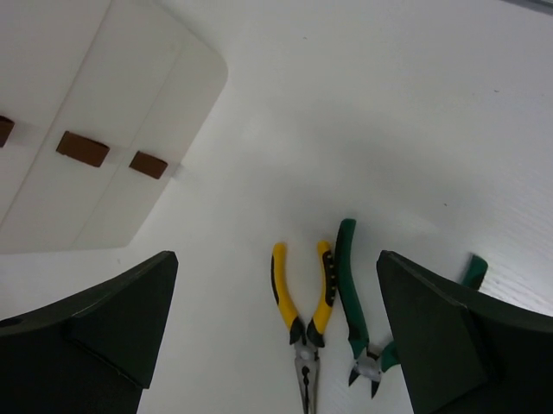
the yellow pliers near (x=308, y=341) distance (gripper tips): 193mm
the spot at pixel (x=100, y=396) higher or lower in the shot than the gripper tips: lower
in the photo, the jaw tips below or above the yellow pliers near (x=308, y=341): above
